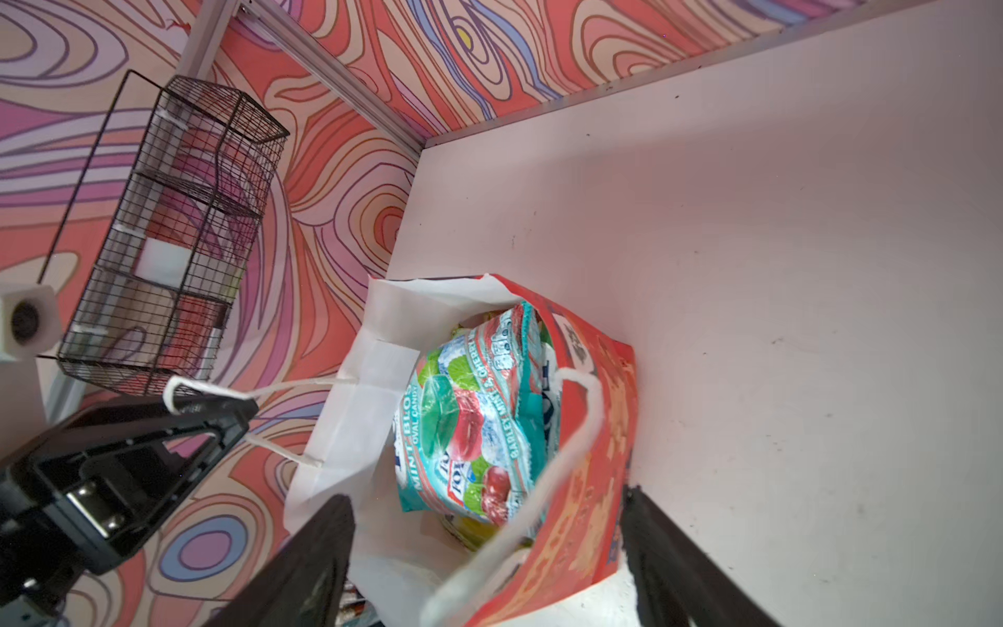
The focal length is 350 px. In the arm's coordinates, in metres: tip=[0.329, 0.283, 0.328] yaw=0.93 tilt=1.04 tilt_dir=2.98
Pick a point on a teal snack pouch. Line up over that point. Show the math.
Teal snack pouch: pixel (468, 419)
Spot straight below the gripper: (688, 483)
Error right in the image ≈ -0.083 m
Error up in the image ≈ 0.039 m
Image right, in the arm's axes = (cos(yaw), sin(yaw)) = (cos(0.93), sin(0.93)) = (0.598, 0.802)
Image up, in the arm's axes = (-sin(yaw), cos(yaw)) = (-0.802, 0.598)
Move = error right × image right + error up × image up = -0.083 × (0.598, 0.802) + 0.039 × (-0.802, 0.598) = (-0.081, -0.043) m
New position = tip + move = (0.329, 0.283) + (-0.081, -0.043) = (0.248, 0.240) m
Distance to move = √((-0.081)² + (-0.043)²) = 0.092 m
Lined up before moving (within 0.02 m)? 0.092 ≥ 0.02, so no
